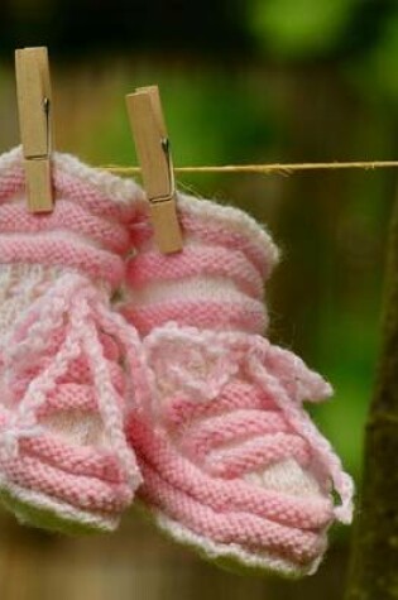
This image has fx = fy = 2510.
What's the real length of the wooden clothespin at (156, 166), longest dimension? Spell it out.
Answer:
four centimetres
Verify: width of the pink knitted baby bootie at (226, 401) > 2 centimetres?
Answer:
yes
